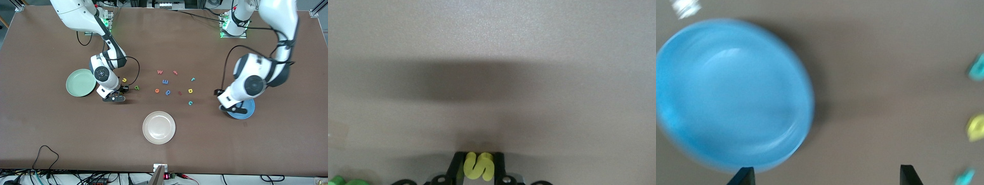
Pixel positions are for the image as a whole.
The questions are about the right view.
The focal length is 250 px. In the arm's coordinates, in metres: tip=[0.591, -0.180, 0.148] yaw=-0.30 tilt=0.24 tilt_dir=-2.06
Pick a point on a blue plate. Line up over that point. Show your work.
Blue plate: pixel (732, 94)
Where the gripper would land: (841, 88)
Error right in the image: about -0.140 m
Error up in the image: about -0.005 m
Image right, in the arm's axes = (cos(yaw), sin(yaw)) = (cos(-0.30), sin(-0.30)) = (0.955, -0.296)
Image up, in the arm's axes = (-sin(yaw), cos(yaw)) = (0.296, 0.955)
Move = error right * image right + error up * image up = -0.140 * (0.955, -0.296) + (-0.005) * (0.296, 0.955) = (-0.135, 0.037) m
New position = tip + move = (0.591, -0.180) + (-0.135, 0.037) = (0.456, -0.143) m
Distance to move = sqrt((-0.135)^2 + 0.037^2) = 0.140 m
Lined up to begin with (within 0.02 m)? 0.140 >= 0.02, so no
